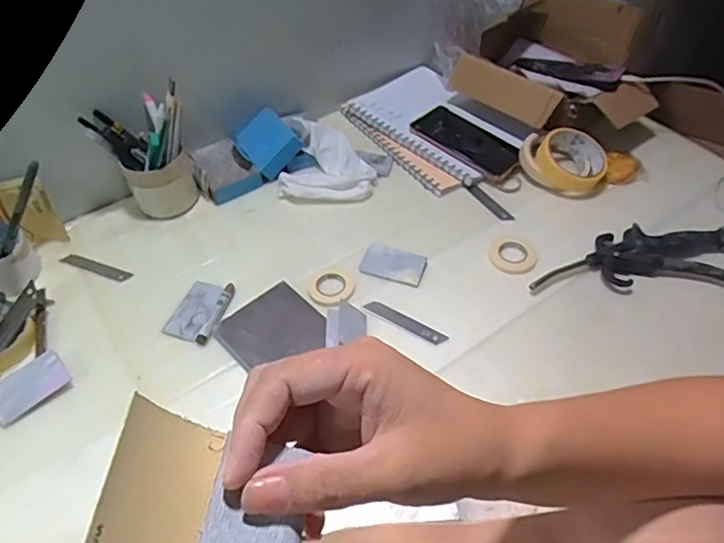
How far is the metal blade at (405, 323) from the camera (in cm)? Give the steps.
Endpoints: (366, 303), (443, 342)
Real size ≈ 9.5 cm
Size in the image = √((443 - 366)² + (342 - 303)²) = 86 px
Focal length ≈ 560 px
Distance = focal length × real size / size in the image = 560 × 9.5 / 86 = 61.9 cm
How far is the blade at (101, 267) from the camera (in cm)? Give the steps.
Endpoints: (65, 257), (129, 278)
Real size ≈ 8.2 cm
Size in the image = √((129 - 65)² + (278 - 257)²) = 67 px
Distance = focal length × real size / size in the image = 560 × 8.2 / 67 = 68.5 cm
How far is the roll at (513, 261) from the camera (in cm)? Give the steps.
Endpoints: (488, 255), (536, 255)
Real size ≈ 5.8 cm
Size in the image = 536 - 488 = 48 px
Distance = focal length × real size / size in the image = 560 × 5.8 / 48 = 67.7 cm
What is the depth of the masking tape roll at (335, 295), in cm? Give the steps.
Endpoints: (308, 287), (354, 287)
Real size ≈ 5.3 cm
Size in the image = 354 - 308 = 46 px
Distance = focal length × real size / size in the image = 560 × 5.3 / 46 = 64.5 cm
